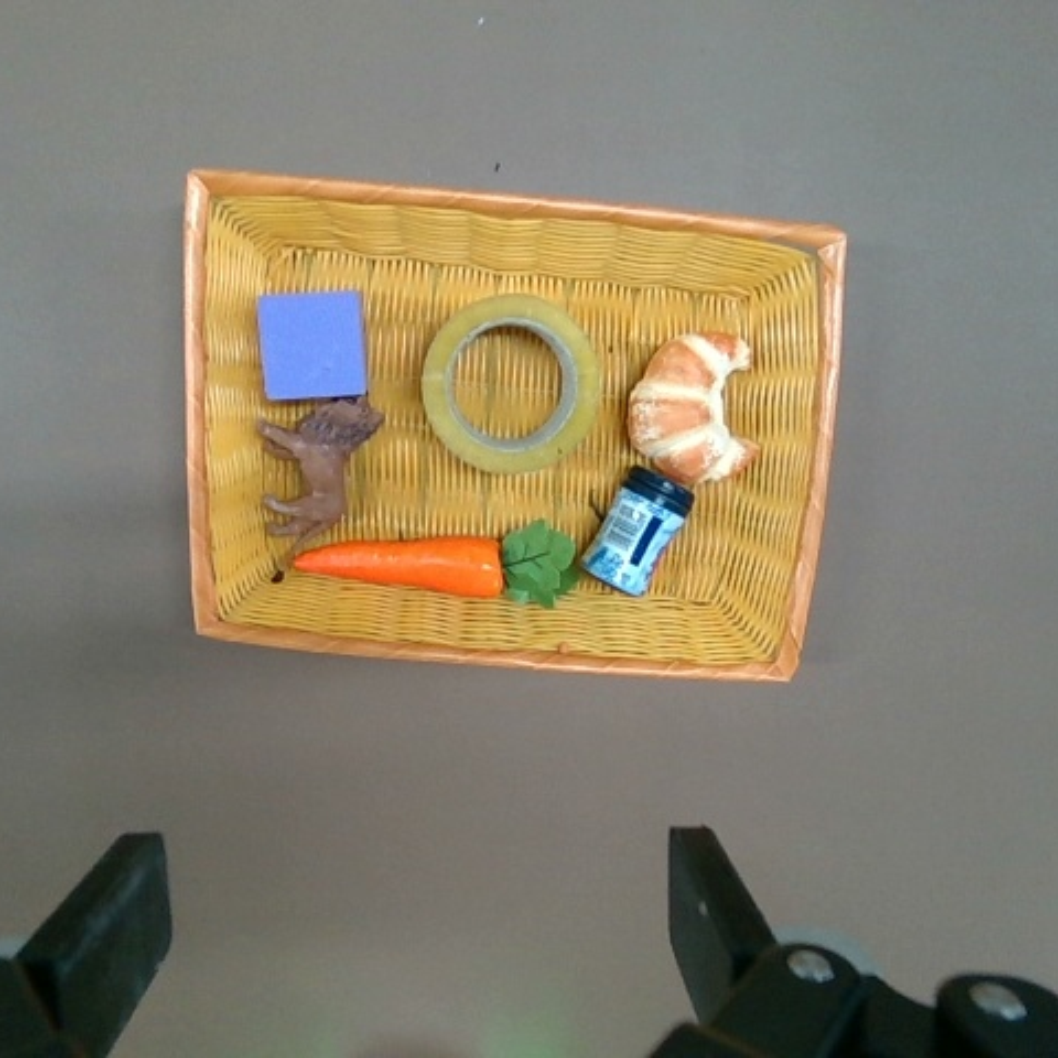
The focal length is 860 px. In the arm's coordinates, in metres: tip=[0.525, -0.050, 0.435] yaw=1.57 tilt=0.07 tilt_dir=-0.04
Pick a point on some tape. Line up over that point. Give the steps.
Tape: at (547, 446)
Spot straight below the gripper: (456, 507)
Offset right in the image ≈ 0.060 m
Offset up in the image ≈ 0.042 m
Image right, in the arm's axes = (cos(yaw), sin(yaw)) = (cos(1.57), sin(1.57)) = (0.001, 1.000)
Image up, in the arm's axes = (-sin(yaw), cos(yaw)) = (-1.000, 0.001)
Move = offset right × image right + offset up × image up = 0.060 × (0.001, 1.000) + 0.042 × (-1.000, 0.001) = (-0.042, 0.060) m
New position = tip + move = (0.525, -0.050) + (-0.042, 0.060) = (0.483, 0.010) m
Distance to move = √((-0.042)² + 0.060²) = 0.073 m
Lined up already (within 0.02 m)? 0.073 ≥ 0.02, so no
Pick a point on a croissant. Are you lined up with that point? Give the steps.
Croissant: at (679, 430)
Spot straight below the gripper: (456, 507)
Offset right in the image ≈ 0.142 m
Offset up in the image ≈ 0.052 m
Image right, in the arm's axes = (cos(yaw), sin(yaw)) = (cos(1.57), sin(1.57)) = (0.001, 1.000)
Image up, in the arm's axes = (-sin(yaw), cos(yaw)) = (-1.000, 0.001)
Move = offset right × image right + offset up × image up = 0.142 × (0.001, 1.000) + 0.052 × (-1.000, 0.001) = (-0.052, 0.142) m
New position = tip + move = (0.525, -0.050) + (-0.052, 0.142) = (0.473, 0.092) m
Distance to move = √((-0.052)² + 0.142²) = 0.151 m
Lined up (within 0.02 m)? 0.151 ≥ 0.02, so no
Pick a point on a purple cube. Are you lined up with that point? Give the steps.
Purple cube: at (311, 331)
Spot straight below the gripper: (456, 507)
Offset right in the image ≈ -0.082 m
Offset up in the image ≈ 0.115 m
Image right, in the arm's axes = (cos(yaw), sin(yaw)) = (cos(1.57), sin(1.57)) = (0.001, 1.000)
Image up, in the arm's axes = (-sin(yaw), cos(yaw)) = (-1.000, 0.001)
Move = offset right × image right + offset up × image up = -0.082 × (0.001, 1.000) + 0.115 × (-1.000, 0.001) = (-0.115, -0.082) m
New position = tip + move = (0.525, -0.050) + (-0.115, -0.082) = (0.410, -0.132) m
Distance to move = √((-0.115)² + (-0.082)²) = 0.141 m
Lined up (within 0.02 m)? 0.141 ≥ 0.02, so no
